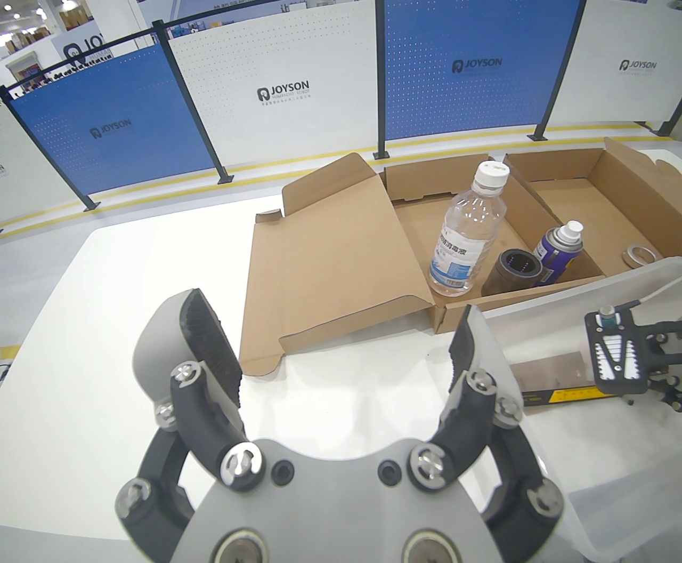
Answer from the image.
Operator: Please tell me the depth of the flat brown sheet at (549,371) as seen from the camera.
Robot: 29.5 cm or so.
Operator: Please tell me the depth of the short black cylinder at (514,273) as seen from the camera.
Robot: 30.2 cm or so.
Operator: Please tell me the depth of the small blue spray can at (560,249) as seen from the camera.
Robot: 28.9 cm or so.
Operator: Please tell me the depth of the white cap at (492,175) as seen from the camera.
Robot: 24.2 cm or so.
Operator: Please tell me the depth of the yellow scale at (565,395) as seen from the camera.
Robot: 27.2 cm or so.
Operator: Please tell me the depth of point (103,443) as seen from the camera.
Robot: 30.8 cm or so.
